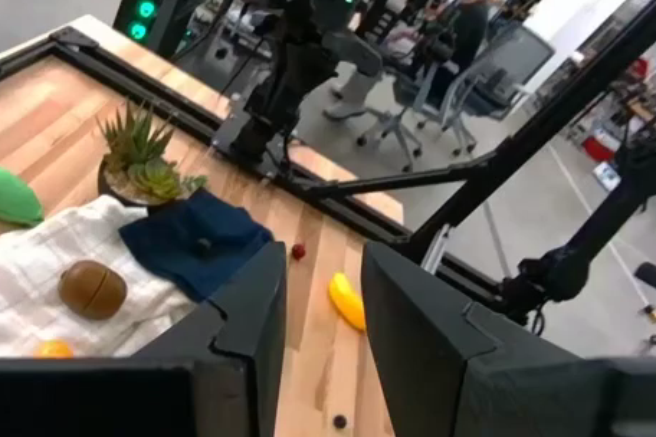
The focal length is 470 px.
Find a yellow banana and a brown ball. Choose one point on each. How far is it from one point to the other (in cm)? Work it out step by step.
Yellow banana: at (348, 302), depth: about 68.6 cm
Brown ball: at (92, 286), depth: about 46.3 cm
Gap across the image: about 29.2 cm
Depth gap = 68.6 - 46.3 = 22.3 cm
Total distance = sqrt(gap across the image^2 + depth gap^2) = sqrt(29.2^2 + 22.3^2) = 36.7 cm
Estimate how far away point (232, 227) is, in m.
0.677
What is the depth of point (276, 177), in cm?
84.1
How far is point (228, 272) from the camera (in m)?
0.600
